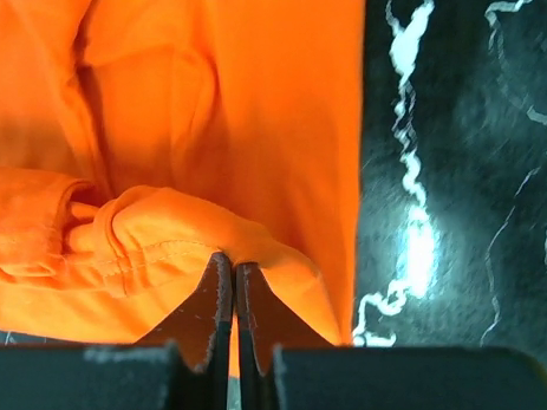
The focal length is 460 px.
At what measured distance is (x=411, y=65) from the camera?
19.9 centimetres

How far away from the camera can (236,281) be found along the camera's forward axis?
0.12 m

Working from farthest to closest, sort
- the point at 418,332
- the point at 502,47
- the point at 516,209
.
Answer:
the point at 418,332
the point at 516,209
the point at 502,47

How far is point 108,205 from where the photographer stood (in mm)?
192

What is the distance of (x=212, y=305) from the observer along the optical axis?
0.10m

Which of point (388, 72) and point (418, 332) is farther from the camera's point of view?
point (418, 332)

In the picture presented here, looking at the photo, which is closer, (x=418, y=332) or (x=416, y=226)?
(x=416, y=226)

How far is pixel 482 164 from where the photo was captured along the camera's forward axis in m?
0.21

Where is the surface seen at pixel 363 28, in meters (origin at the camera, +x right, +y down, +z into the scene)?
(0.037, -0.073, 0.196)

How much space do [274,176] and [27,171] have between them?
12.3 centimetres

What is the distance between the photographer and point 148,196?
0.19m

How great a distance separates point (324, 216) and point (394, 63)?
7.5 cm

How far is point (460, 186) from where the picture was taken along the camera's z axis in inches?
8.35

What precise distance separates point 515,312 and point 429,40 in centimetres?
13.3

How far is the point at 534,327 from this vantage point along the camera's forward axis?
227 mm

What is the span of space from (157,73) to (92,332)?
0.435 feet

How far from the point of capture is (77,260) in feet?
0.66

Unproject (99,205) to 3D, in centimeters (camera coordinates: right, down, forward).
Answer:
(-8.9, 0.0, 23.2)

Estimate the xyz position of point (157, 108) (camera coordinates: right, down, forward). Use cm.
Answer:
(-5.8, -4.9, 22.9)

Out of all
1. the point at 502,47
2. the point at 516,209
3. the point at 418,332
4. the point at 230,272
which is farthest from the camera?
the point at 418,332

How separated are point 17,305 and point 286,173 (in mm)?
153

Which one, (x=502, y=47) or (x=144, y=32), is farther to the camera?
(x=144, y=32)

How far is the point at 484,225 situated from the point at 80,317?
7.69 inches
